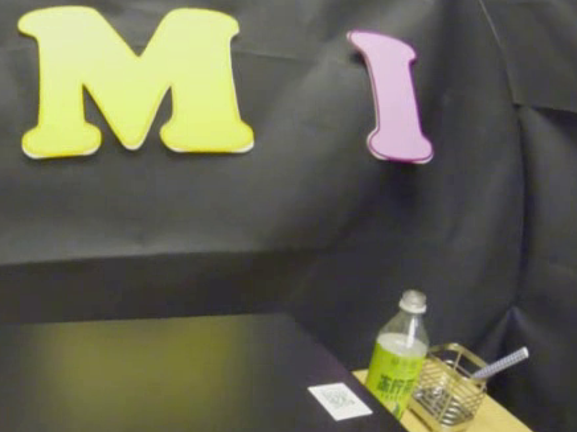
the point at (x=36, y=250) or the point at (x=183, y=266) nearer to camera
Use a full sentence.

Measured from the camera, the closer of the point at (x=36, y=250) and the point at (x=183, y=266) is the point at (x=36, y=250).

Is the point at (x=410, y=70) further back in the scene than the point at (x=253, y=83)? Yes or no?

yes

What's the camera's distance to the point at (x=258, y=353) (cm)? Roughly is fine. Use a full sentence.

Along the camera's viewing axis, the point at (x=258, y=353) is 29 centimetres out.

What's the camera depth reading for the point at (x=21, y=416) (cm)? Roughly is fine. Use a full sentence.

As far as I can tell, the point at (x=21, y=416) is 17 centimetres from the camera.

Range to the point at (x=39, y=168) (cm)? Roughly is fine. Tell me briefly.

The point at (x=39, y=168) is at a depth of 55 centimetres.

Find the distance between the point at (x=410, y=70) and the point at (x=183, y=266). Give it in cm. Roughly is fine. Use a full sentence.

The point at (x=410, y=70) and the point at (x=183, y=266) are 67 centimetres apart.

